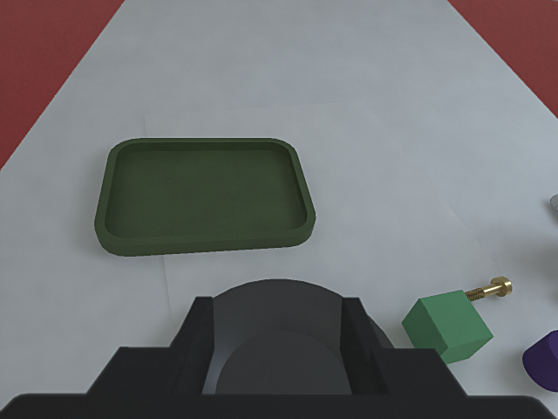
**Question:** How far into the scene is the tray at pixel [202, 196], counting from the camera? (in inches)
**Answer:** Its depth is about 13.4 inches.

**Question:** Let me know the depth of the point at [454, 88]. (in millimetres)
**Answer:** Maybe 556 millimetres.

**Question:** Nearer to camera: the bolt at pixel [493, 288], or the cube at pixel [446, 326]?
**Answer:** The cube, by the look of it.

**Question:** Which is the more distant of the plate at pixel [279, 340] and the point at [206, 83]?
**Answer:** It's the point at [206, 83].

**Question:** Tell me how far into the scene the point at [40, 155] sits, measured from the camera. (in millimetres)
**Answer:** Its depth is about 358 millimetres.

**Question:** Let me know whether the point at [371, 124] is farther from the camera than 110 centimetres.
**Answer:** No.

